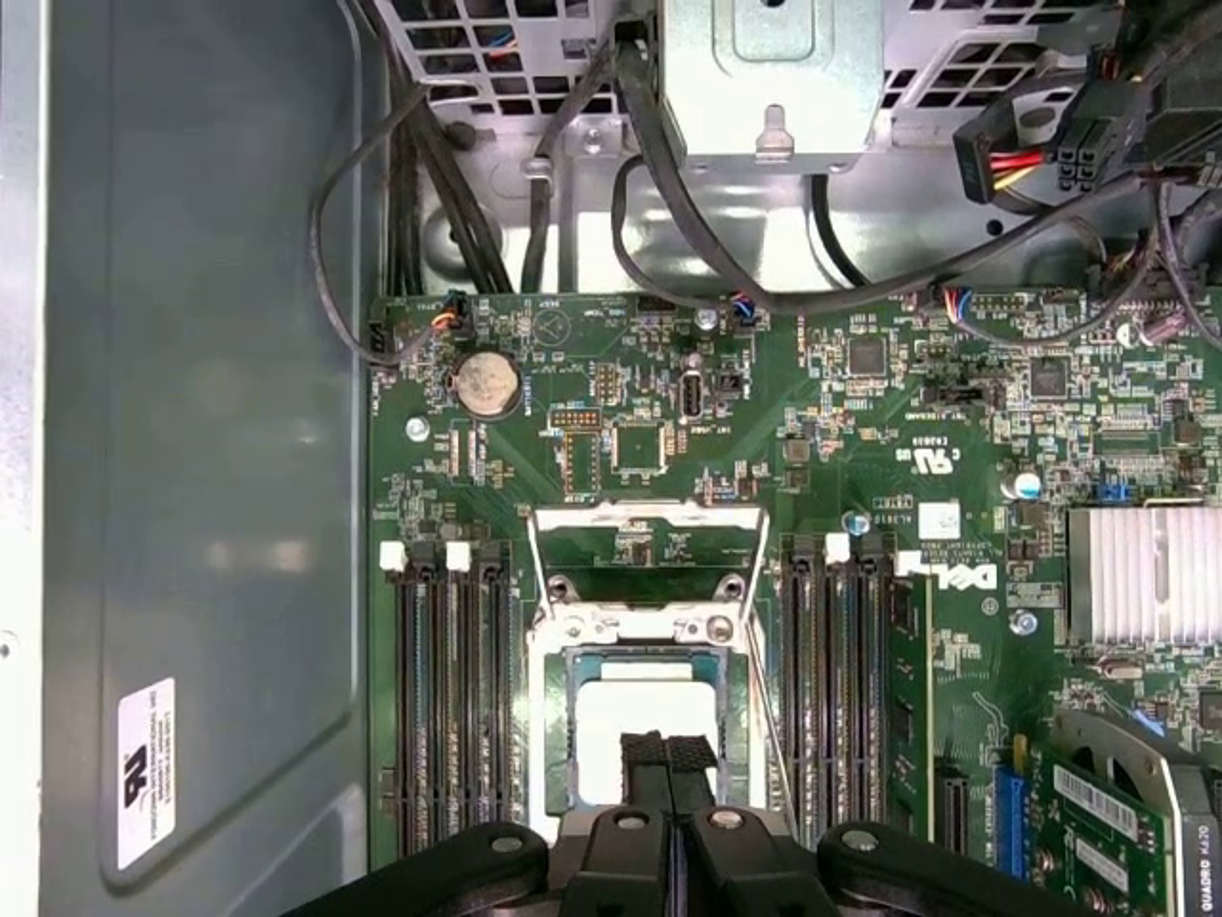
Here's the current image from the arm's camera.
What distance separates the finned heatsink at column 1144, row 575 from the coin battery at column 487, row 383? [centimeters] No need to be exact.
about 21 centimeters
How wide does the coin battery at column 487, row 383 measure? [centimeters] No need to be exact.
about 2 centimeters
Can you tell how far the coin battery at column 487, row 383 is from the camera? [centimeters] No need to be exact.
about 24 centimeters
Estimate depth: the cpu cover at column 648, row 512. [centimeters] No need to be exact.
about 24 centimeters
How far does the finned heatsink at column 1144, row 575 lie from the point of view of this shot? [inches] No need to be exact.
about 9 inches
